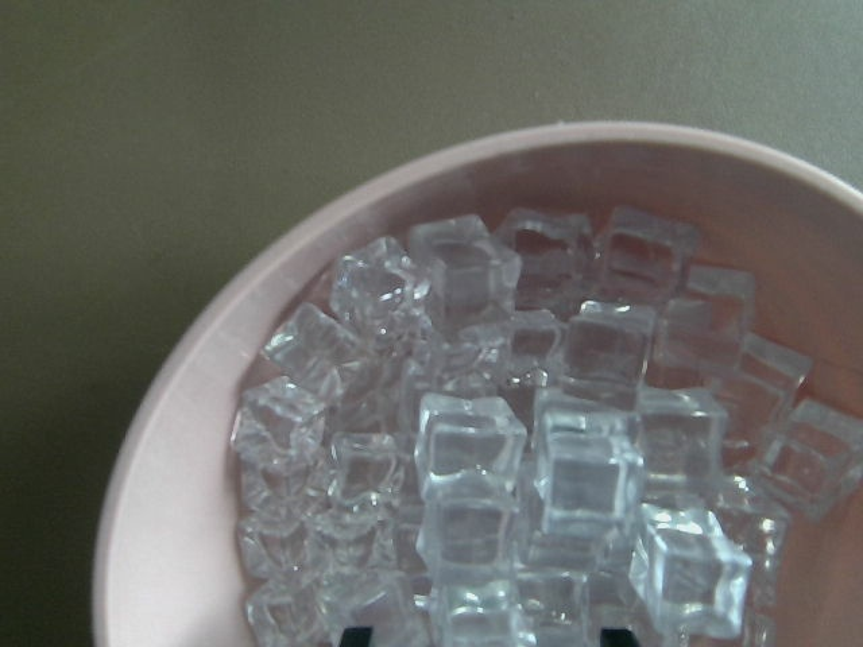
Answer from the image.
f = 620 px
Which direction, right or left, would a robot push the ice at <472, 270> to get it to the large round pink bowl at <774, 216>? right
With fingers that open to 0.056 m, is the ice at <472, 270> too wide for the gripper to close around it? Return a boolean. false
